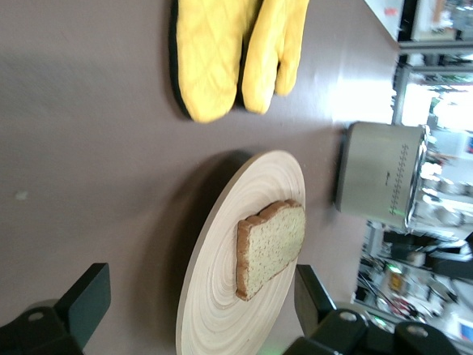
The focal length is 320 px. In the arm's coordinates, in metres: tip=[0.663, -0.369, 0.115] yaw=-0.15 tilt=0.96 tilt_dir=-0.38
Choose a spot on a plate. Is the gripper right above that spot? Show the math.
Plate: at (216, 322)
Spot straight below the gripper: (77, 224)
Error right in the picture ~ 0.150 m
Error up in the picture ~ -0.197 m
Picture right, in the arm's axes = (cos(yaw), sin(yaw)) = (cos(-0.15), sin(-0.15)) = (0.989, -0.149)
Picture up, in the arm's axes = (-sin(yaw), cos(yaw)) = (0.149, 0.989)
Move = error right * picture right + error up * picture up = 0.150 * (0.989, -0.149) + (-0.197) * (0.149, 0.989) = (0.119, -0.217) m
New position = tip + move = (0.663, -0.369) + (0.119, -0.217) = (0.782, -0.586) m
Length of the move = sqrt(0.119**2 + (-0.217)**2) = 0.247 m
Lined up (within 0.02 m)? 0.247 >= 0.02, so no
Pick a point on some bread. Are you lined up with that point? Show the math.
Bread: at (270, 237)
Spot straight below the gripper: (77, 224)
Error right in the picture ~ 0.249 m
Error up in the picture ~ -0.114 m
Picture right, in the arm's axes = (cos(yaw), sin(yaw)) = (cos(-0.15), sin(-0.15)) = (0.989, -0.149)
Picture up, in the arm's axes = (-sin(yaw), cos(yaw)) = (0.149, 0.989)
Move = error right * picture right + error up * picture up = 0.249 * (0.989, -0.149) + (-0.114) * (0.149, 0.989) = (0.229, -0.150) m
New position = tip + move = (0.663, -0.369) + (0.229, -0.150) = (0.892, -0.519) m
Length of the move = sqrt(0.229**2 + (-0.150)**2) = 0.274 m
Lined up (within 0.02 m)? 0.274 >= 0.02, so no
